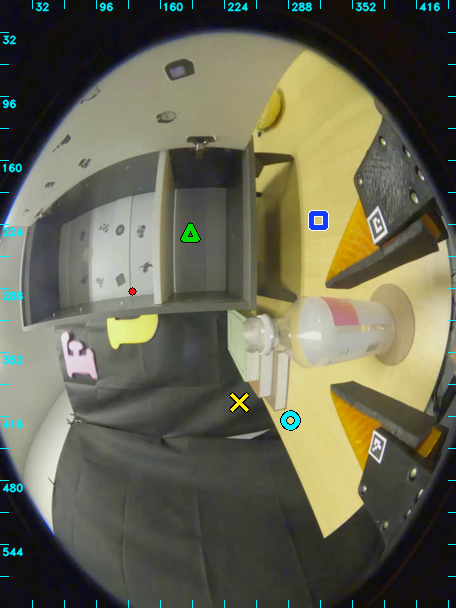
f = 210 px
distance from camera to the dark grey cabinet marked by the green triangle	26 in
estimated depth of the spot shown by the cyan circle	19 in
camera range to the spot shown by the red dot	26 in
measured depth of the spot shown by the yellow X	39 in
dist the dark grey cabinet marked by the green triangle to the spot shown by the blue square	18 in
